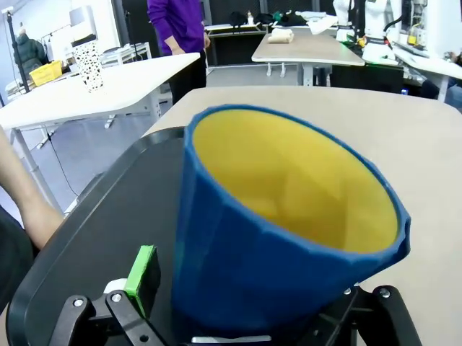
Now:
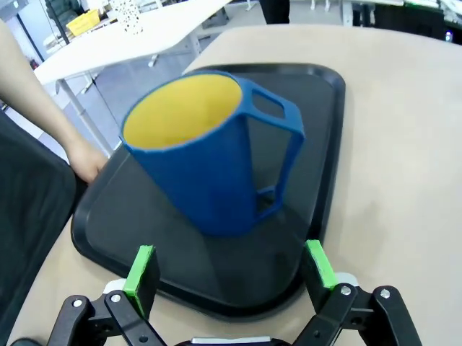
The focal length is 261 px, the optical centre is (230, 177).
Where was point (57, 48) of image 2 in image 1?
[17, 95]
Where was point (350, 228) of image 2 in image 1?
hidden
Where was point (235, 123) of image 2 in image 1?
moved
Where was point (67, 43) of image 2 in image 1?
[27, 91]
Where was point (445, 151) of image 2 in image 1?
[451, 211]
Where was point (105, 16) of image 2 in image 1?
[68, 70]
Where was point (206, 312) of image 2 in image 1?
out of view
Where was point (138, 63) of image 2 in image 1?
[95, 122]
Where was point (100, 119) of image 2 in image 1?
[53, 178]
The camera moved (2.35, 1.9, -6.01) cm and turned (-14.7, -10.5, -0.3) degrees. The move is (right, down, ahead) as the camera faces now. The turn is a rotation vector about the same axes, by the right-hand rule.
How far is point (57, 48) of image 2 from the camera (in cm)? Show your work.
Match in image 1: (17, 95)
Lens distortion: too large to triangulate
Depth ~ 244.5 cm
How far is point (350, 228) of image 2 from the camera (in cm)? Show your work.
Match in image 1: hidden, so can't triangulate
Depth ~ 19.9 cm
